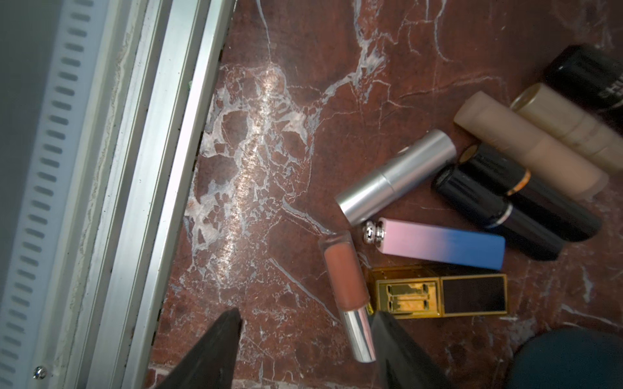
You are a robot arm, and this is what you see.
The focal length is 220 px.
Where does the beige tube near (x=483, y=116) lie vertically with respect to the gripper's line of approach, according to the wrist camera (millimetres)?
up: 68
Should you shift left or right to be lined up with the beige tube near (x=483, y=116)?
right
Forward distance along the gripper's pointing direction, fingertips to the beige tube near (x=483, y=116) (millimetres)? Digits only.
76
